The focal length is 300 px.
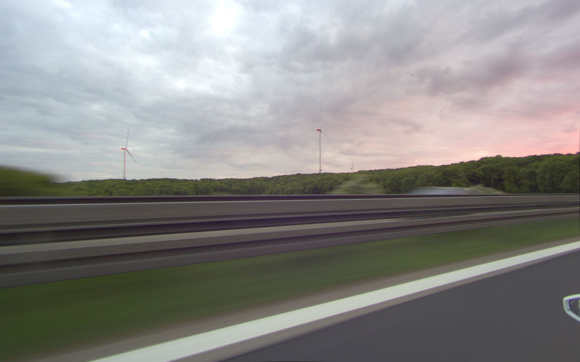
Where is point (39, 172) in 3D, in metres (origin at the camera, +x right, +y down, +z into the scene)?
(-16.78, -0.69, 19.71)

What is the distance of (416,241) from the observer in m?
6.52

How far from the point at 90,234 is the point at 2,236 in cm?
105

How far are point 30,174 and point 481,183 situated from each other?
4967 cm

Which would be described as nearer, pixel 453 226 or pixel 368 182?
pixel 453 226

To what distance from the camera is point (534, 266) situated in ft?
18.1

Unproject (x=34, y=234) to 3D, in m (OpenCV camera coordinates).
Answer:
(-3.89, 0.74, 4.49)

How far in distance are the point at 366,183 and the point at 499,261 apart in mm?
25003

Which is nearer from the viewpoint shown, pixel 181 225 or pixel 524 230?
pixel 181 225

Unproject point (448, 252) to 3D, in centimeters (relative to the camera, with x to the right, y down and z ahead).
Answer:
(324, 139, 618)

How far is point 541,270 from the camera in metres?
5.21

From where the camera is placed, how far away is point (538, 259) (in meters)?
5.98

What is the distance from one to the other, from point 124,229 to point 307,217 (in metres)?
3.80

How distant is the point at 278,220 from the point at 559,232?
862 cm

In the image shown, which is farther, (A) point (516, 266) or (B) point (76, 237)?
(A) point (516, 266)

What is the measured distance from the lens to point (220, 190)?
76.7 ft

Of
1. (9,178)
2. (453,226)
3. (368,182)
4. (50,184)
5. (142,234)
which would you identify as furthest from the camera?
(368,182)

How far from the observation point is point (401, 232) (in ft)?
18.3

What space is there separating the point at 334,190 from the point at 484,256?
2347 centimetres

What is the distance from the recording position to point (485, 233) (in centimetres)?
915

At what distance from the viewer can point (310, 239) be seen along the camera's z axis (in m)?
4.54

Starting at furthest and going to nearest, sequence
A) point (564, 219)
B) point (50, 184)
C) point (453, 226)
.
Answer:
1. point (50, 184)
2. point (564, 219)
3. point (453, 226)

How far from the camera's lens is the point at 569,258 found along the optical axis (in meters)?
6.12
